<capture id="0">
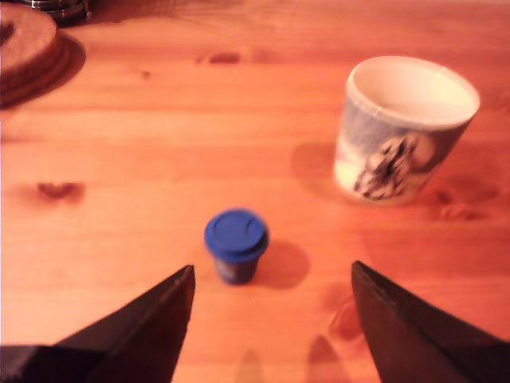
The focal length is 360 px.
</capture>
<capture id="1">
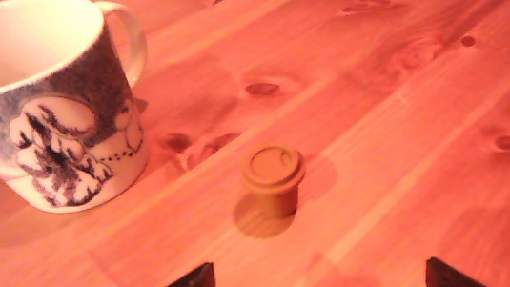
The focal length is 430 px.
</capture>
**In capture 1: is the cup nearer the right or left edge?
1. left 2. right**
1

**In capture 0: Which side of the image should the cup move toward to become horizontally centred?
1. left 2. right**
1

